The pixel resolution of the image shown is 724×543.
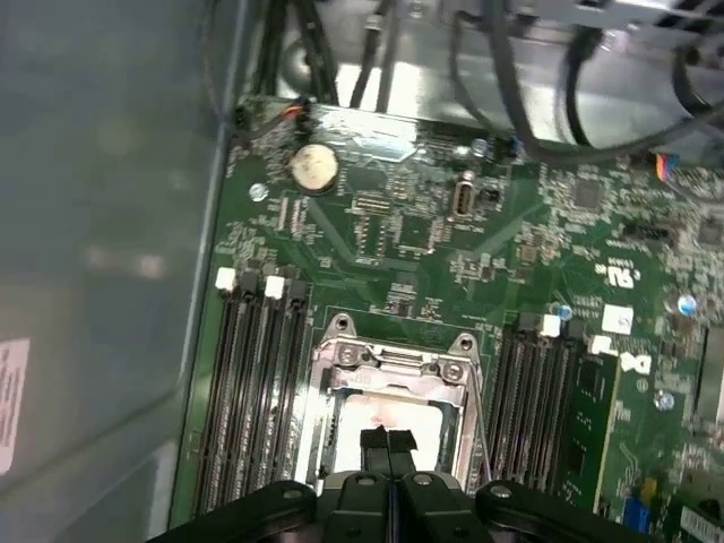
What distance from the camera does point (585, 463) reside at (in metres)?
0.179

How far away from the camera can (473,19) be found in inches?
8.51

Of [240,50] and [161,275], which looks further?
[240,50]

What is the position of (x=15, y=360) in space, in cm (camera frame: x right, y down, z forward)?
(-7.6, 1.8, 9.7)

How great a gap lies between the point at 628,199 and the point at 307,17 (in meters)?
0.172

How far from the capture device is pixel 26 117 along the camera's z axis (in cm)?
8.8

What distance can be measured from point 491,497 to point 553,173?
151mm

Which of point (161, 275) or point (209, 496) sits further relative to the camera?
point (209, 496)

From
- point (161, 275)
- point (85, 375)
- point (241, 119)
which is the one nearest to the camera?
point (85, 375)

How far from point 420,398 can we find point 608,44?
0.635 feet

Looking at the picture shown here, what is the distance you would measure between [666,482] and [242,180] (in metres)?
0.236

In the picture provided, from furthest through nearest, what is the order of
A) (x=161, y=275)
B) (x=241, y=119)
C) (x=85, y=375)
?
(x=241, y=119)
(x=161, y=275)
(x=85, y=375)

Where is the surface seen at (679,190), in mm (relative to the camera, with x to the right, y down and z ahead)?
(146, -40, 204)

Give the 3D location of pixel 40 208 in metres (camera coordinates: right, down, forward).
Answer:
(-0.071, -0.015, 0.097)

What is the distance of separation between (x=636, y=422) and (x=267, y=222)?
7.56 inches

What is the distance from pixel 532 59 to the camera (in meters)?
0.218

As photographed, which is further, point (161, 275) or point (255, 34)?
point (255, 34)

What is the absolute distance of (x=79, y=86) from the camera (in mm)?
102

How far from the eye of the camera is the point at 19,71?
85mm

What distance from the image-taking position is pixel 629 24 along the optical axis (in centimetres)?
12.9

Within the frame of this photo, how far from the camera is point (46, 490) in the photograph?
11.6 centimetres

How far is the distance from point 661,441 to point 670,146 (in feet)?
0.460

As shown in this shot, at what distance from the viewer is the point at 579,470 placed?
0.596 ft
